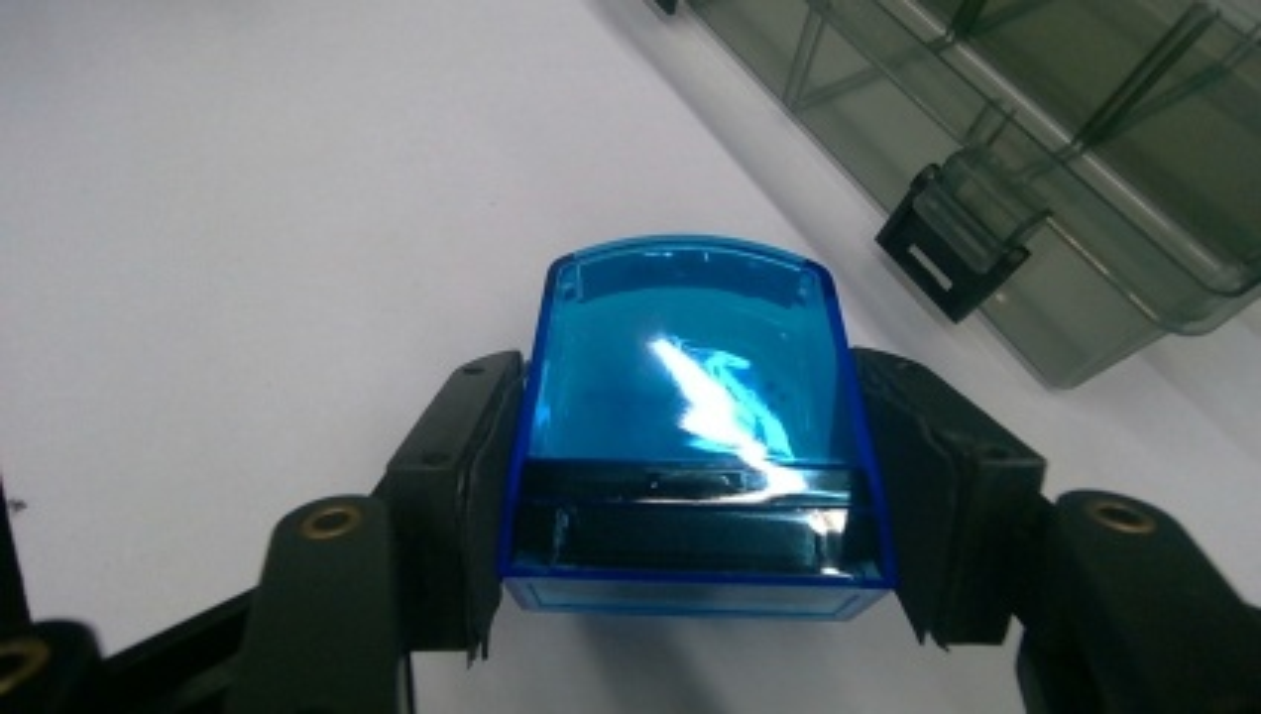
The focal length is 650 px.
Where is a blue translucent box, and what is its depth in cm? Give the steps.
Pixel: (697, 498)
Edge pixels: (522, 420), (864, 430)
Apparent size = √((864 - 522)² + (430 - 420)²) = 342 px
Actual size ≈ 4.4 cm
Depth = focal length · actual size / apparent size = 650 · 4.4 / 342 = 8.4 cm
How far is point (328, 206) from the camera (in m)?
0.15
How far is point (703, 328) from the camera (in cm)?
9.3
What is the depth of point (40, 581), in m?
0.12
